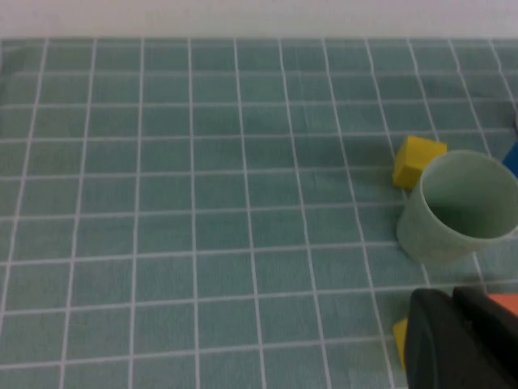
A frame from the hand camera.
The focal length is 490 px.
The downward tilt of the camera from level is 59°.
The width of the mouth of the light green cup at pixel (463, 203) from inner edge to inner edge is 7.3 cm.
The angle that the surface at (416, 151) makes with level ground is 2°.
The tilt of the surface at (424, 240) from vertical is 10°.
